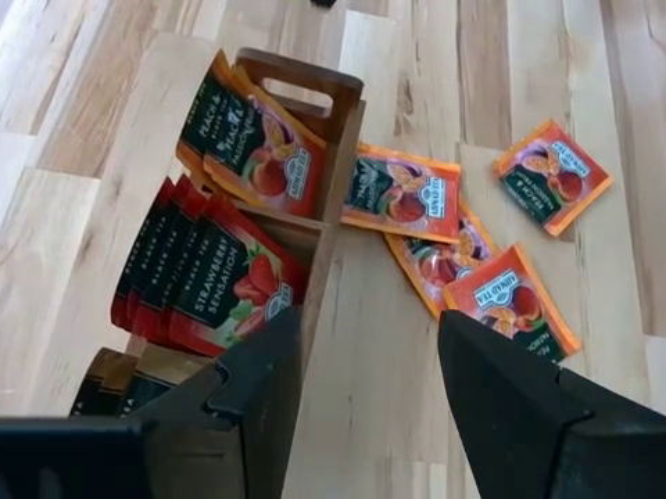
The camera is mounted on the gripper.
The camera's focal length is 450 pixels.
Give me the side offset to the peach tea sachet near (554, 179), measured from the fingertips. It comes to 13.9 centimetres to the right.
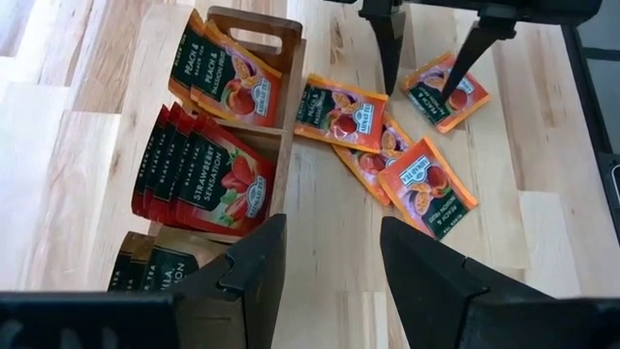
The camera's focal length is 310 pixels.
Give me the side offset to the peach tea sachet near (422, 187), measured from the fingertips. It comes to 8.3 centimetres to the right.
